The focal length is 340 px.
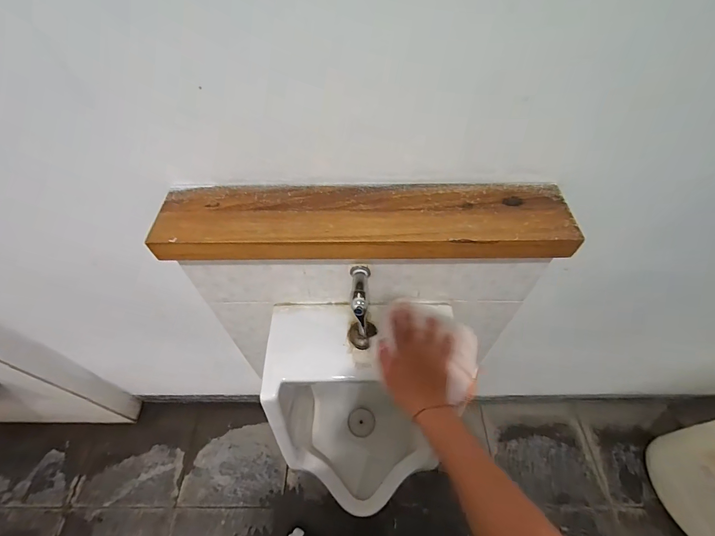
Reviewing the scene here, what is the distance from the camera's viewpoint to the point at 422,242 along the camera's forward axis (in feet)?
1.517

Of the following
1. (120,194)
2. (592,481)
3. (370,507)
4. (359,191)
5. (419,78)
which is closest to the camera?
(359,191)

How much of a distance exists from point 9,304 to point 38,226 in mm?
226

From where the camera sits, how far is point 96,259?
3.432 ft

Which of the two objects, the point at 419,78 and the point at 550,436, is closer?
the point at 419,78

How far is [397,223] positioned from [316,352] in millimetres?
257

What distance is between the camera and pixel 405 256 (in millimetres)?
488

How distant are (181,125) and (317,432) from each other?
0.766 m

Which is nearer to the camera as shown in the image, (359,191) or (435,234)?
(435,234)

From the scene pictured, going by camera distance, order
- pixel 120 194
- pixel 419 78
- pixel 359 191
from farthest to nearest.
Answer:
pixel 120 194 → pixel 419 78 → pixel 359 191

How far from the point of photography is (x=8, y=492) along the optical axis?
1.313m

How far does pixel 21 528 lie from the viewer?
1.228 meters

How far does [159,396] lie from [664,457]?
192.0cm

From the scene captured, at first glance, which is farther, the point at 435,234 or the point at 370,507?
the point at 370,507

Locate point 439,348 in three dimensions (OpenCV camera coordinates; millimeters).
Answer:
(135, 133, 562)

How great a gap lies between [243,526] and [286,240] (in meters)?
1.279

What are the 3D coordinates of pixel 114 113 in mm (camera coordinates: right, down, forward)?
(-659, -419, 923)

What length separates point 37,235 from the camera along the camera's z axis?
0.898m

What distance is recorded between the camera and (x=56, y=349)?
1.089m

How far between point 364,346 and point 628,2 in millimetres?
1438

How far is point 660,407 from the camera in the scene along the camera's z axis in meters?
1.472

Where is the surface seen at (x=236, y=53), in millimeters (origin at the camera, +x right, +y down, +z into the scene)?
(-193, -344, 543)

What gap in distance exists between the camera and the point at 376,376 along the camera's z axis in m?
0.552
